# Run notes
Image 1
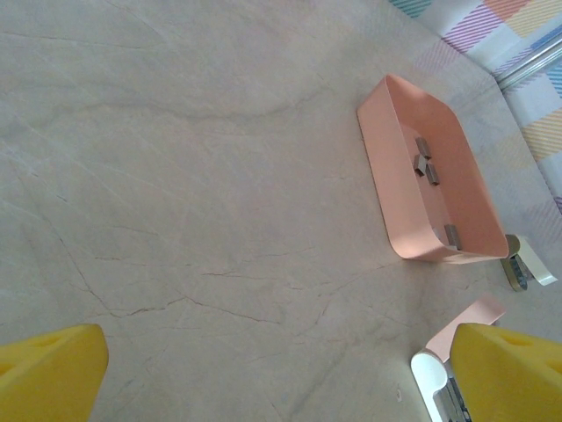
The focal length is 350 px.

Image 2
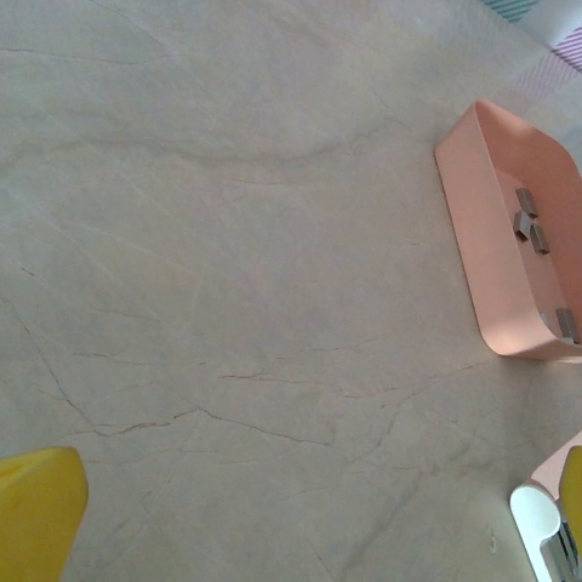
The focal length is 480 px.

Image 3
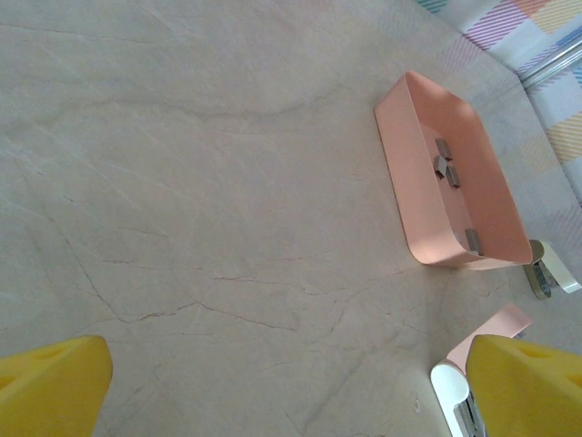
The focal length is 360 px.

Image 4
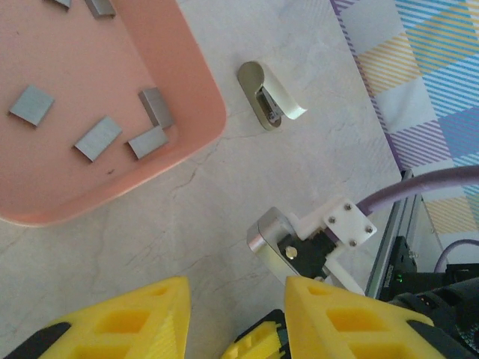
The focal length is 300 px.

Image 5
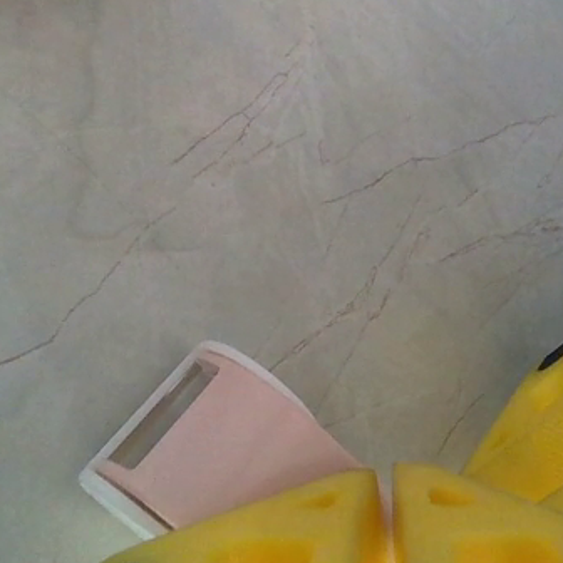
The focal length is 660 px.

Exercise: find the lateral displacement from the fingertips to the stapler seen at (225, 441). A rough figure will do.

0.02 m left

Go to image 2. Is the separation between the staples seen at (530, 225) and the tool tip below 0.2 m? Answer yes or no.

No

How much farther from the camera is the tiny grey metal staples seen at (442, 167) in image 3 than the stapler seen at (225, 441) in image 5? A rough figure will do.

0.28 m

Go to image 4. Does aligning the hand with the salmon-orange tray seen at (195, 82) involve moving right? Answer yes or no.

No

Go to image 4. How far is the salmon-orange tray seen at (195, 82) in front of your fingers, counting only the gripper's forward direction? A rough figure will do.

Around 0.12 m

